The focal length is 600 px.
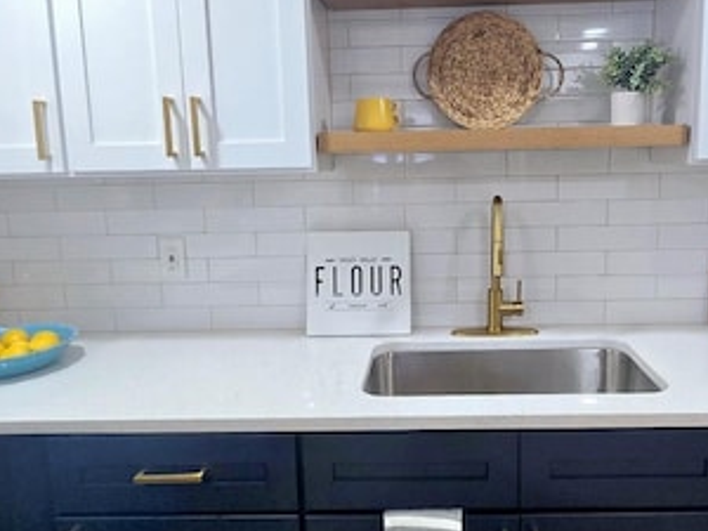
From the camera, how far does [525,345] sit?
1788 mm

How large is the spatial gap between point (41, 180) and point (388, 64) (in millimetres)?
1120

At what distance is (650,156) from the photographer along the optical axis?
173cm

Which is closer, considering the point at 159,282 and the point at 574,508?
the point at 574,508

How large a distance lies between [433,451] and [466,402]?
0.13m

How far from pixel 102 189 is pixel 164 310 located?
42 cm

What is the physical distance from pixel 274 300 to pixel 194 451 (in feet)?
2.22

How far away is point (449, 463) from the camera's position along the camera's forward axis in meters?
1.31

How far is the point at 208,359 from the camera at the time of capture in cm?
174

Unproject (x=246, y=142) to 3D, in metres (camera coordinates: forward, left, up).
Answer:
(1.61, 0.27, 0.33)

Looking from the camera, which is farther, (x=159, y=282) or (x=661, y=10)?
(x=159, y=282)

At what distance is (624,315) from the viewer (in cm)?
184

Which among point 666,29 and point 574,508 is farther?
point 666,29

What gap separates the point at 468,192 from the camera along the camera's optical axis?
1.85 meters

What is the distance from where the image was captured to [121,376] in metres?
1.64

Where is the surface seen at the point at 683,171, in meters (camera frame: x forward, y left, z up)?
(1.73, -1.02, 0.29)

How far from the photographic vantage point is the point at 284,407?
1.38 m

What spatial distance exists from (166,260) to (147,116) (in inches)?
21.1

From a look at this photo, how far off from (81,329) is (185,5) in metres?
1.09

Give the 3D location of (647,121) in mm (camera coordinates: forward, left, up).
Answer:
(1606, -846, 414)

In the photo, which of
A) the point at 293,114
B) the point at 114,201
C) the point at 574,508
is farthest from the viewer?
the point at 114,201

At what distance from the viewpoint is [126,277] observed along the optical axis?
80.2 inches

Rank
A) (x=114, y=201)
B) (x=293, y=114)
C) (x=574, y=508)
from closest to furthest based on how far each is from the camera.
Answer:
(x=574, y=508), (x=293, y=114), (x=114, y=201)
